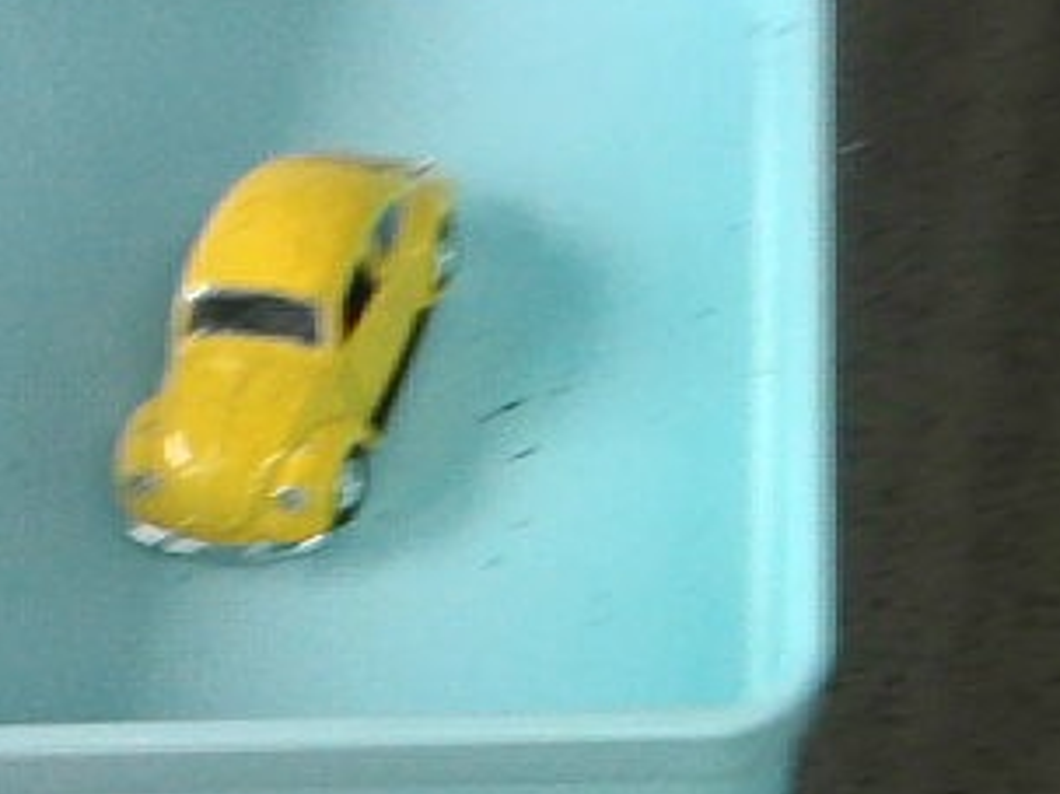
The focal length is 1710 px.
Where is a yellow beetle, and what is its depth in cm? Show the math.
Location: (281, 344)
Edges: (205, 546), (363, 158)
Size in the image = √((363 - 205)² + (546 - 158)²) = 419 px
True size ≈ 9.2 cm
Distance from the camera = focal length × true size / size in the image = 1710 × 9.2 / 419 = 37.5 cm
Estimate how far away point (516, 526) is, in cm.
36.5
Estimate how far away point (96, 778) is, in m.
0.225
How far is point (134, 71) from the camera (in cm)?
45.9
